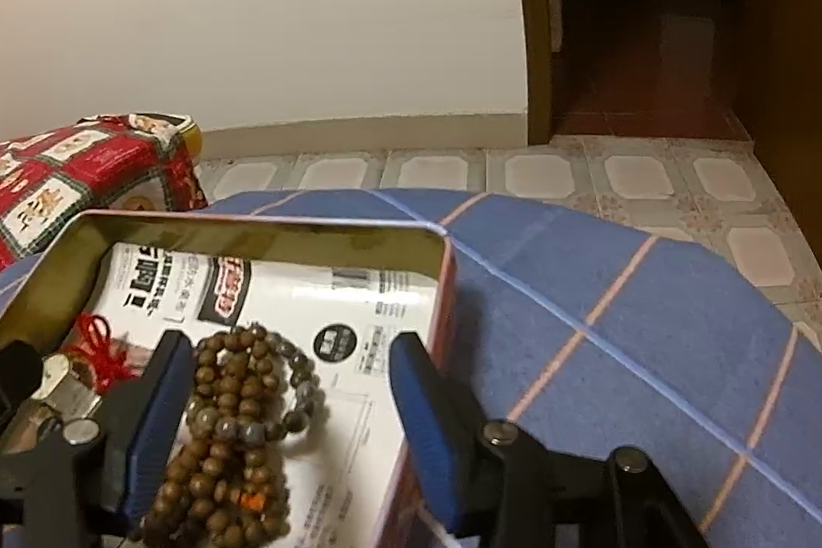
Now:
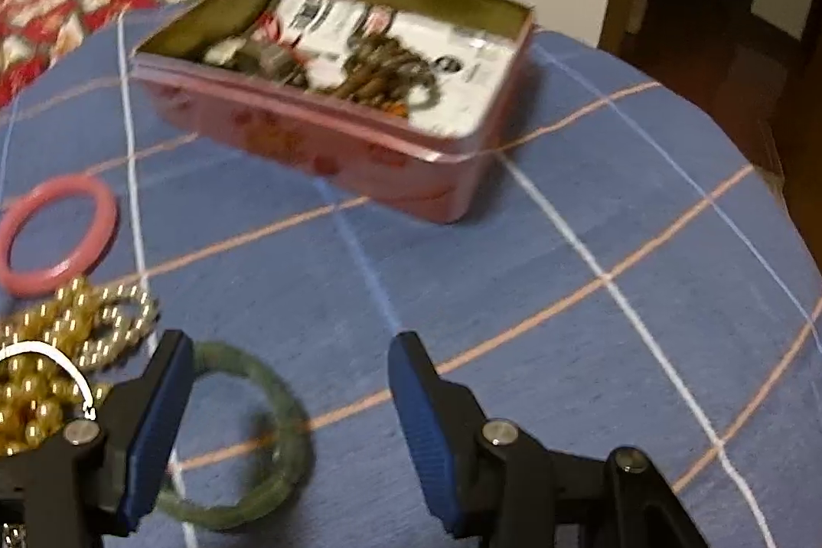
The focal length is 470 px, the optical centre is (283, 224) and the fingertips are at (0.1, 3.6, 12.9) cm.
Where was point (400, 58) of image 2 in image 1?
[260, 368]
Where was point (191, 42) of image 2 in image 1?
[27, 338]
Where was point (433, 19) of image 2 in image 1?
[305, 264]
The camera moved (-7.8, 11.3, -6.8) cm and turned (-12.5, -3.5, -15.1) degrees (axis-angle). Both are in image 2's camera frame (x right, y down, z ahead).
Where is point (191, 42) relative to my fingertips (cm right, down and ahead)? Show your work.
Match in image 1: (27, 338)
Lens distortion: too large to triangulate
Depth by eye ≈ 28.9 cm
Right of the camera ≈ -6.1 cm
Down from the camera ≈ -12.0 cm
From the fingertips = (right, down, depth) − fingertips = (-6.1, -12.0, 28.9) − (0.1, 3.6, 12.9) = (-6.2, -15.6, 16.0) cm
Is that point where the fingertips would close? no
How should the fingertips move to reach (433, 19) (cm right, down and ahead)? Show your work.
Match in image 1: (305, 264)
Lens distortion: too large to triangulate
Depth by eye ≈ 28.2 cm
Right of the camera ≈ 10.0 cm
Down from the camera ≈ -13.7 cm
From the fingertips = (right, down, depth) − fingertips = (10.0, -13.7, 28.2) − (0.1, 3.6, 12.9) = (9.9, -17.3, 15.3) cm
Is that point where the fingertips would close? no
